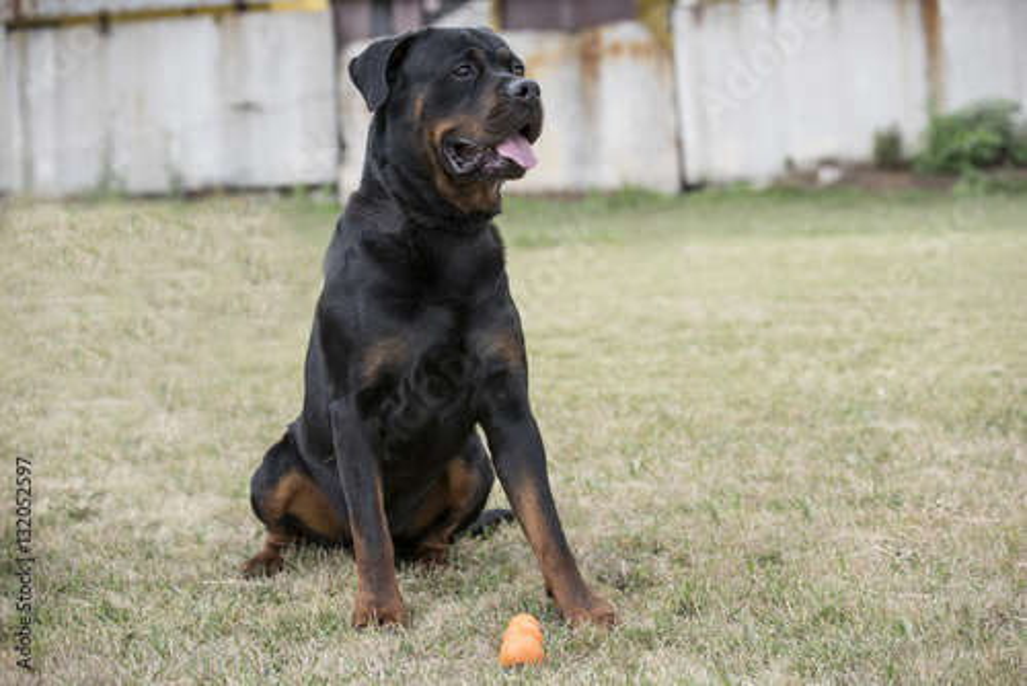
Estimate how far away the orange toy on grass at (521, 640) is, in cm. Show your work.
Opposite edges: (521, 613), (521, 664)
Actual size: about 12.1 cm
Size in the image = 664 - 613 = 51 px
Focal length: about 1060 px
Distance = focal length * actual size / size in the image = 1060 * 12.1 / 51 = 251.5 cm
